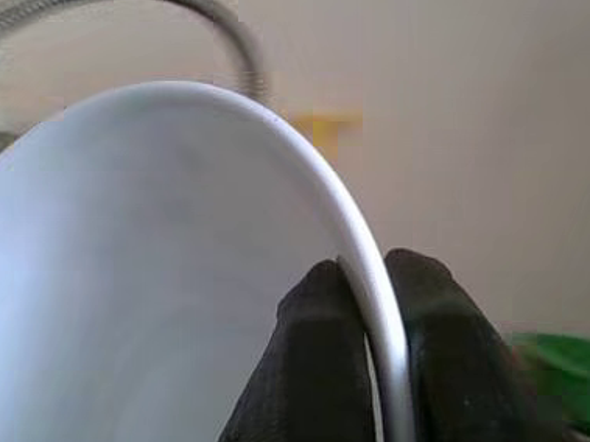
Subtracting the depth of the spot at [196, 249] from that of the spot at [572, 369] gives 329 millimeters.
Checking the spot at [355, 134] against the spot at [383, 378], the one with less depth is the spot at [383, 378].
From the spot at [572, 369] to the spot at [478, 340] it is 459 millimeters.
